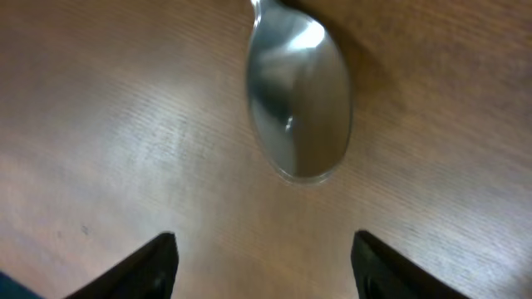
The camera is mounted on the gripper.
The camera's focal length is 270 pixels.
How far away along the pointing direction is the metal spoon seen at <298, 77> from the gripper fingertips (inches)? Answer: 1.4 inches from the fingertips.
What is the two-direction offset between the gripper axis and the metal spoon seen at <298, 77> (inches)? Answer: The gripper should go 0.5 inches right and 2.0 inches up.
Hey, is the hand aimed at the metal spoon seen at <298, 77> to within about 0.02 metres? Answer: No
